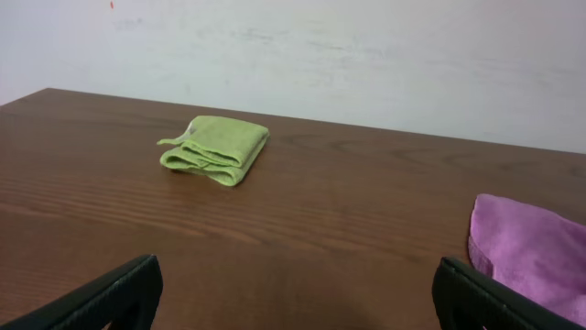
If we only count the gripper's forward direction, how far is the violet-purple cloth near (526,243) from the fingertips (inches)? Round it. About 8 in
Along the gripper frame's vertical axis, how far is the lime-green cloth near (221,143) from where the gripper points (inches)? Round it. Down 3 in
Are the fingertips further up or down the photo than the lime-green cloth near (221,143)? Down
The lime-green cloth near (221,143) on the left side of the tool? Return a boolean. True
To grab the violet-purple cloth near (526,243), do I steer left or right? Right
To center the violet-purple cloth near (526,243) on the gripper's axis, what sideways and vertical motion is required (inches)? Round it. Right 11 in; down 7 in
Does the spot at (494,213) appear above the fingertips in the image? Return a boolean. True
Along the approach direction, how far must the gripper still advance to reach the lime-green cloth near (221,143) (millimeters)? About 324 mm
